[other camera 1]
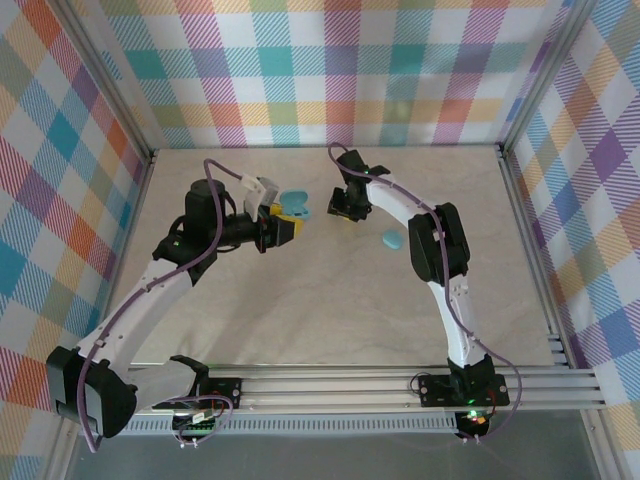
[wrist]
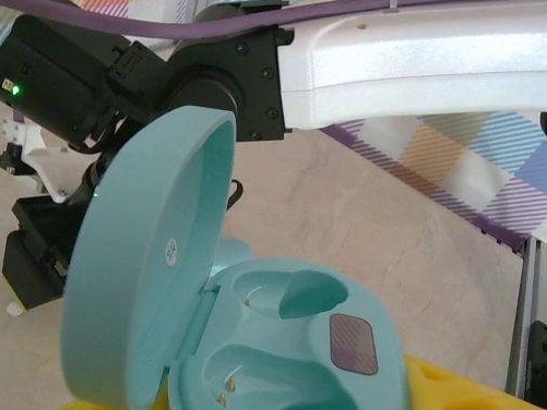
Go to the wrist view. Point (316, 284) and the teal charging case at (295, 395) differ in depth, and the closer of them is the teal charging case at (295, 395).
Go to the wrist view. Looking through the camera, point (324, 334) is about 3.0 inches away.
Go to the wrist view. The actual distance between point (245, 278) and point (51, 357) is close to 13.1 inches.
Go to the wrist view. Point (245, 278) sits 3.6 inches from the camera.
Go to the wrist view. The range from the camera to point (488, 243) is 26.4 inches.
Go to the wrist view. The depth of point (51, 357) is 13.8 inches.
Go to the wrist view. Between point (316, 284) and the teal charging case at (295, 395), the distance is 1.1 inches.
